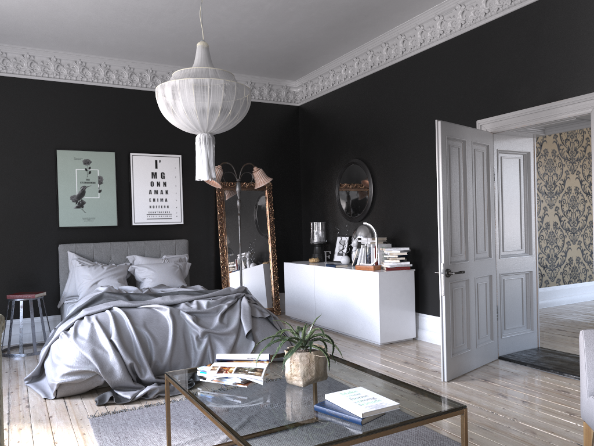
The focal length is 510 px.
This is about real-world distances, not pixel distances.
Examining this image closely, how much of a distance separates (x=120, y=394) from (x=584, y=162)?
8.41 meters

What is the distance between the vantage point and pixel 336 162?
7.93 m

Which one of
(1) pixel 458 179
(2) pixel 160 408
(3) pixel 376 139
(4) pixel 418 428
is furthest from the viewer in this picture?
(3) pixel 376 139

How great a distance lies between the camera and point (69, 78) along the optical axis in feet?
23.3

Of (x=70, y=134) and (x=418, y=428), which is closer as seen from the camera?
(x=418, y=428)

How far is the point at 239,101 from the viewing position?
4081 millimetres

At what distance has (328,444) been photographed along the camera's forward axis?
6.91ft

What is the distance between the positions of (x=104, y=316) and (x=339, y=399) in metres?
3.22

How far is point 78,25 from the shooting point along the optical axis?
6.13 m

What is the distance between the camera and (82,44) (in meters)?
6.73

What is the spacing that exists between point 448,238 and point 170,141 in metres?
4.76

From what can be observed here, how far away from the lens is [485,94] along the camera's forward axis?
17.8 feet

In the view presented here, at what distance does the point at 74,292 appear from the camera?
266 inches

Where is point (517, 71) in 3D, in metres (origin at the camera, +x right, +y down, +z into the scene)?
(2.18, -1.60, 5.08)

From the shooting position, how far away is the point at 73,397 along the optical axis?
4.54m

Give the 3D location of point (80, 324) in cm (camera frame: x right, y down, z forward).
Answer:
(-207, 87, 491)

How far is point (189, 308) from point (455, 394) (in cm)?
271

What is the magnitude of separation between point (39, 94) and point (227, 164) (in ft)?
9.20

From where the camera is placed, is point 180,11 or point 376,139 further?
point 376,139

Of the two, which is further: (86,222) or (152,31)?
(86,222)

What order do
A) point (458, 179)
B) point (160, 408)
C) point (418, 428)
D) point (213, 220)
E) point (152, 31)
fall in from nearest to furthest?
point (418, 428) → point (160, 408) → point (458, 179) → point (152, 31) → point (213, 220)

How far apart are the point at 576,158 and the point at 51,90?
27.6 feet

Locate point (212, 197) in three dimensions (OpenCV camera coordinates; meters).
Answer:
(-1.34, -0.57, 8.13)
